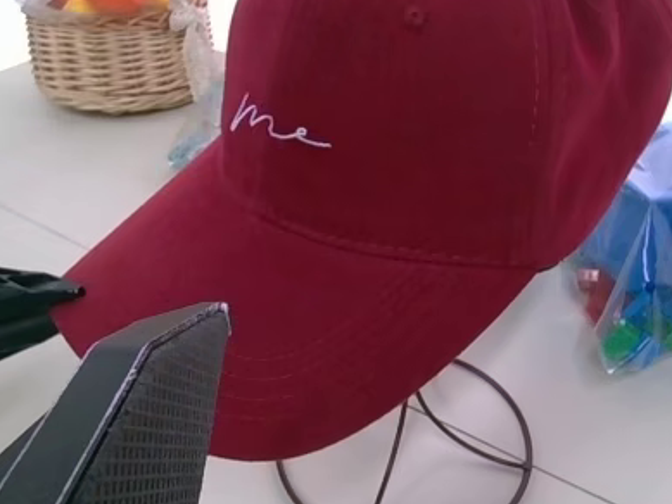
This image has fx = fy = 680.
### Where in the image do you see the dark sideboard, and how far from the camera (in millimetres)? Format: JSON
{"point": null, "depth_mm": null}

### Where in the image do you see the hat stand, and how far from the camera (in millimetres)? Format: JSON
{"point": [382, 491], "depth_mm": 382}

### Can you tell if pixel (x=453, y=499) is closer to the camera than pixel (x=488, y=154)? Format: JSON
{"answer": false}

